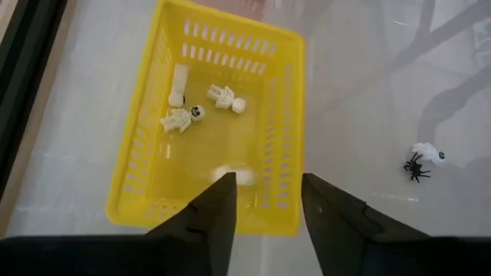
Q1. To remove the spider from the shot by discarding one half, right or left, which half goes?
A1. right

Q2. If the gripper must move toward the spider, should it shift right or left in the camera image?
A2. right

